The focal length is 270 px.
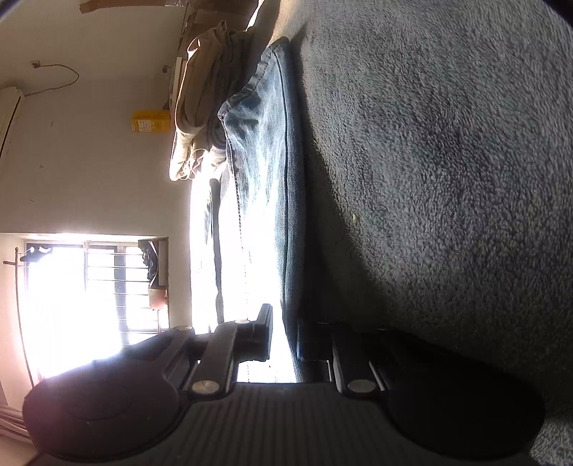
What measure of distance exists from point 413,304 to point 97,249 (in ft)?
9.067

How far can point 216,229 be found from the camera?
16.29 inches

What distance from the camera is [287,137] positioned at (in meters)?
0.161

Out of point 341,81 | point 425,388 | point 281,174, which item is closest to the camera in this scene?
point 425,388

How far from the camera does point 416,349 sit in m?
0.080

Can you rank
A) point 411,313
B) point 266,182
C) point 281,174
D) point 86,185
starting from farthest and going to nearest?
point 86,185 → point 266,182 → point 281,174 → point 411,313

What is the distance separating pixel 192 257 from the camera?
0.900 metres

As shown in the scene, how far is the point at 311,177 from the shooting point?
147mm

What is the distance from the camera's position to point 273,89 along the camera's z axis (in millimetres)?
196

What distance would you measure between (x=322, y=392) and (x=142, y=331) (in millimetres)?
2717

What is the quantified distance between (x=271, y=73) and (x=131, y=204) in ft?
5.723

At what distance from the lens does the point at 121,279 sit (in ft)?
7.218

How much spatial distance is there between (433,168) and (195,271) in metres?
0.778

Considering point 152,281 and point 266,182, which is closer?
point 266,182

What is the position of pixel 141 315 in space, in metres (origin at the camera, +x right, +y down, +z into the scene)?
(-1.385, 0.654, 2.256)

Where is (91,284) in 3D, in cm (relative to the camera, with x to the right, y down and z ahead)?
(-187.4, 35.1, 207.6)

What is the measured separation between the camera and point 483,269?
6.4 cm

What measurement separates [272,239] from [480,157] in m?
0.140

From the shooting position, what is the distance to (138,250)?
2.264 meters

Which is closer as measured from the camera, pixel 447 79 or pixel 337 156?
pixel 447 79

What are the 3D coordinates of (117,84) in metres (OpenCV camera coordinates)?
(-1.304, -1.265, 1.480)

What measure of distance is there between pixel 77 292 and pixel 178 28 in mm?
2413

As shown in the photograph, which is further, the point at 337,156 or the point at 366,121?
the point at 337,156
